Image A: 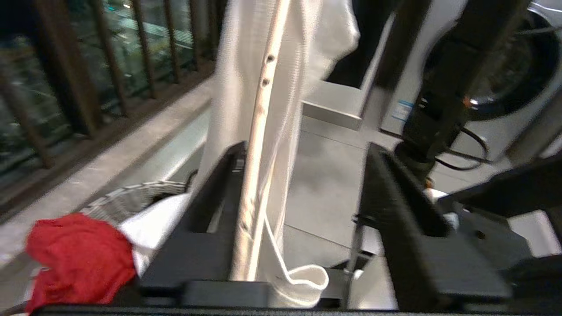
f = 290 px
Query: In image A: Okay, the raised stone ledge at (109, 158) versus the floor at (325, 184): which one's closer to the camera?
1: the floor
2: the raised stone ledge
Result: 2: the raised stone ledge
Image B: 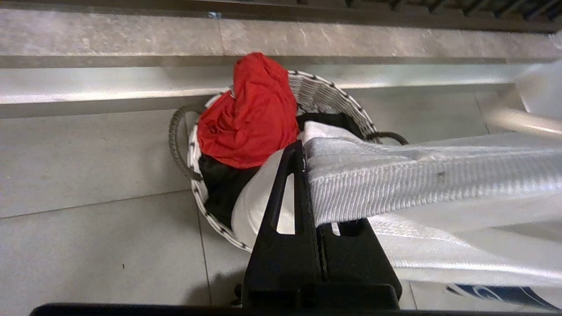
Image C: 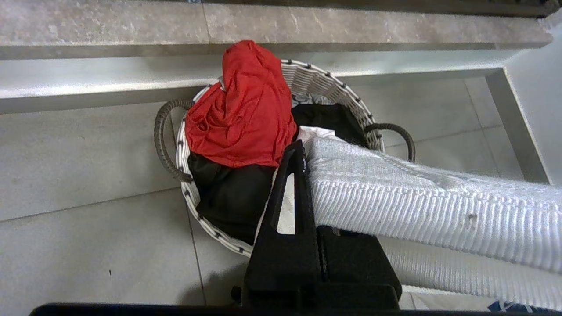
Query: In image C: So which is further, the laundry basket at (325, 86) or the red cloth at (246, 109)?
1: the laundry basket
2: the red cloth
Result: 1: the laundry basket
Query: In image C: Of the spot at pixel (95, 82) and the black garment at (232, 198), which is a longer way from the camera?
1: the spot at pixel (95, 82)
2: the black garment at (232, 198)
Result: 1: the spot at pixel (95, 82)
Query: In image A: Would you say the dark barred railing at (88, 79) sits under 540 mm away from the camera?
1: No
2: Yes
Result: 1: No
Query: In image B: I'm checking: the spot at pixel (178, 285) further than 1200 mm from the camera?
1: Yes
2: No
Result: 2: No
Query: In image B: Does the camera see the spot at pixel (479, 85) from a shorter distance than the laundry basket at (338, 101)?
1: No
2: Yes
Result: 1: No
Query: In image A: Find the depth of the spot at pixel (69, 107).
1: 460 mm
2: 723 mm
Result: 2: 723 mm
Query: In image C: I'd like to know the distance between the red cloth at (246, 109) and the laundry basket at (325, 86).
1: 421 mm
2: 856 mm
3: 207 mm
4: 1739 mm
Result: 3: 207 mm
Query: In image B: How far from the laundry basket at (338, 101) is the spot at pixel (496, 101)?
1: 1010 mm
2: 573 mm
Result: 1: 1010 mm
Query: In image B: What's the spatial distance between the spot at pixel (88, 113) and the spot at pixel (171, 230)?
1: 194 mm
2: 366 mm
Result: 2: 366 mm
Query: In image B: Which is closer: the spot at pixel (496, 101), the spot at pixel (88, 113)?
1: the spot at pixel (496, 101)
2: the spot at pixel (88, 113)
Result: 2: the spot at pixel (88, 113)
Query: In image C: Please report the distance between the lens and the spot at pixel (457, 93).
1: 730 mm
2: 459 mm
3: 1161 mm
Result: 3: 1161 mm
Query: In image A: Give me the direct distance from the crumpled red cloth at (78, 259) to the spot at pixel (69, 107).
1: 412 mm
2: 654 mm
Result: 1: 412 mm
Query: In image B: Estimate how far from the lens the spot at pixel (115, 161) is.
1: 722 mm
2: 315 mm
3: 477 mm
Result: 1: 722 mm
